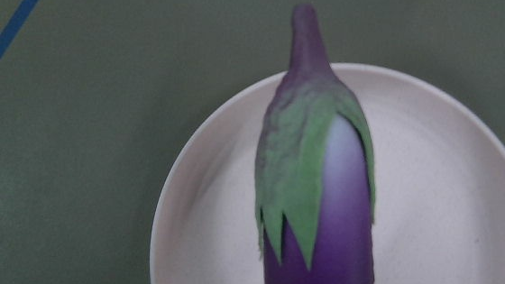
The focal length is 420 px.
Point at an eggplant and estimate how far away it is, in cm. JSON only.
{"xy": [313, 165], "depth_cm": 10.3}
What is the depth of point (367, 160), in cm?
11.6
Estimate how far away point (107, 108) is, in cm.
27.4
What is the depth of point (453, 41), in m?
0.241
